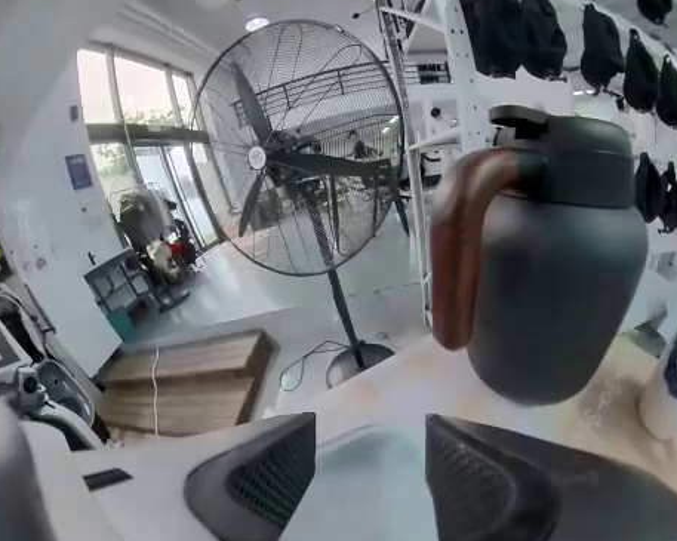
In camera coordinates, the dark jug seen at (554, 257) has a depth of 0.09 m.
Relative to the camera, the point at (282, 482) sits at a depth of 0.06 m.
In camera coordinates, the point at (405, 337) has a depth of 1.28 m.
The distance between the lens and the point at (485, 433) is 0.05 m.
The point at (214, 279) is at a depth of 2.55 m.
